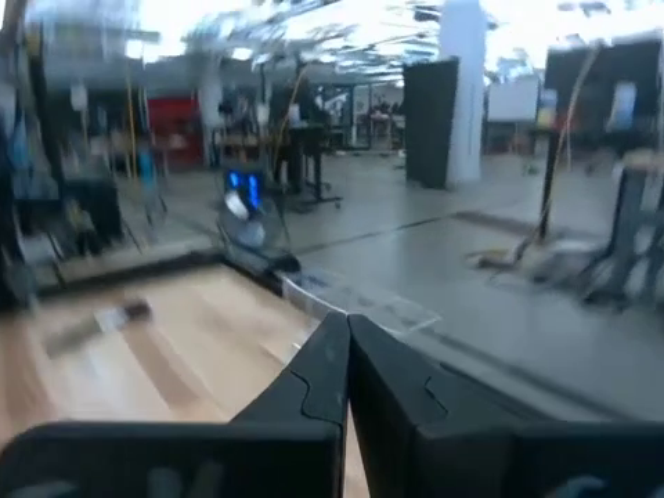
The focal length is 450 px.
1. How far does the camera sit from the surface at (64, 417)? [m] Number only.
0.40
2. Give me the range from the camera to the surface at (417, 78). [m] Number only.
5.56
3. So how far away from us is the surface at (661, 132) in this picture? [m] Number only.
2.69
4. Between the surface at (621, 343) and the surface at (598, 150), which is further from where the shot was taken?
surface at (598, 150)
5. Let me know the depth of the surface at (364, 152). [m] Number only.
5.67
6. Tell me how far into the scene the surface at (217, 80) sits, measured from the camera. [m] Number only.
5.09
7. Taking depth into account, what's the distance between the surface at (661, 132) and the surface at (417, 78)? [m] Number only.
3.32
